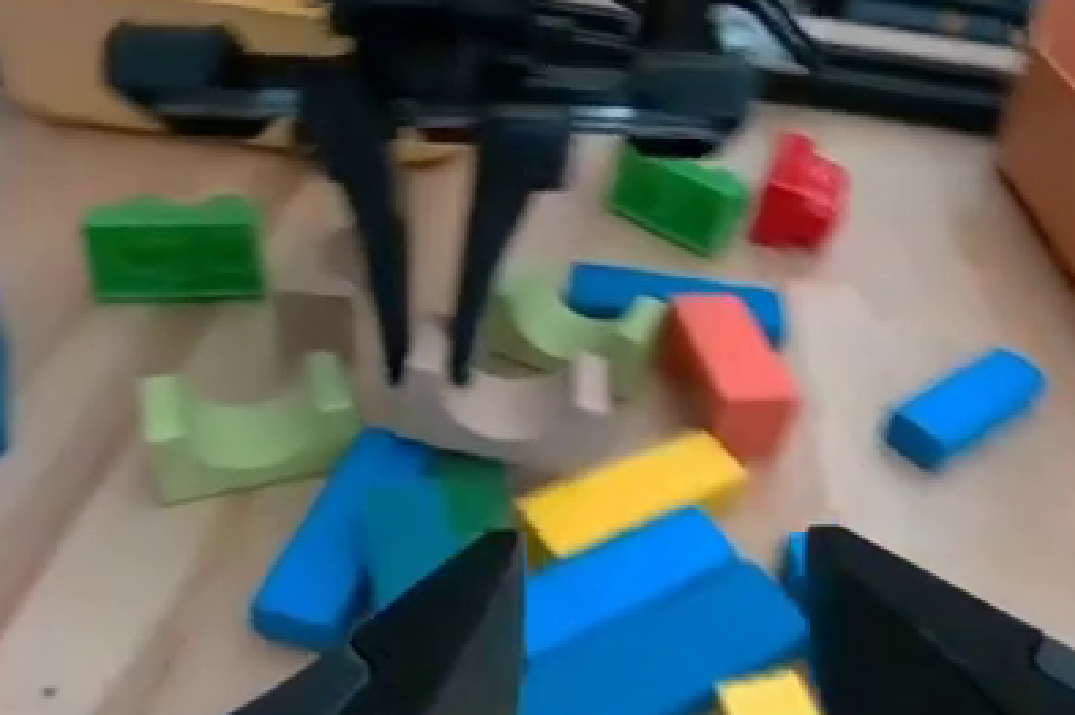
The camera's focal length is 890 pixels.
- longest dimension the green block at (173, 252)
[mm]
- 61 millimeters
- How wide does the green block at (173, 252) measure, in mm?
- 38 millimeters
